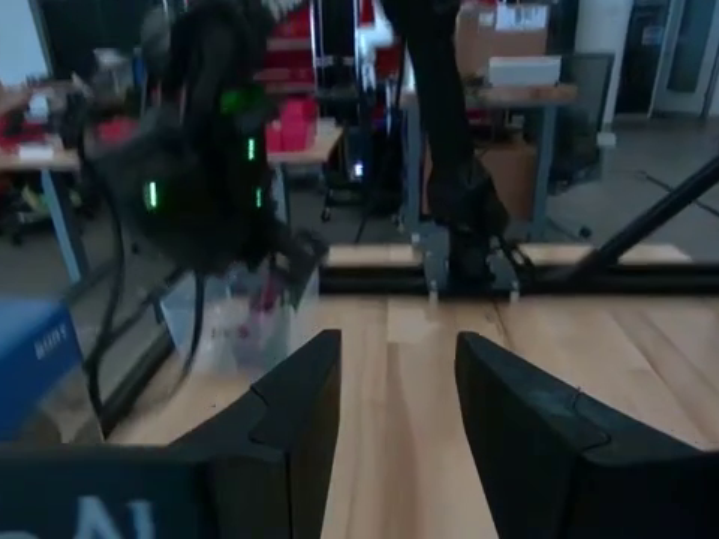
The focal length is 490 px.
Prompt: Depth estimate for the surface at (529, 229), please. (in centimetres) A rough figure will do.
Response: 226

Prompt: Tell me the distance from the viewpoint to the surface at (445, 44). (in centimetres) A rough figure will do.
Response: 50

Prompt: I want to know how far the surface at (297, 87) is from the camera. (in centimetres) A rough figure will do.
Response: 355

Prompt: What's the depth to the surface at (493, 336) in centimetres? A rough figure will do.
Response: 57

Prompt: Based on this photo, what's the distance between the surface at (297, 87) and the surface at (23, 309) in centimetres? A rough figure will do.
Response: 356

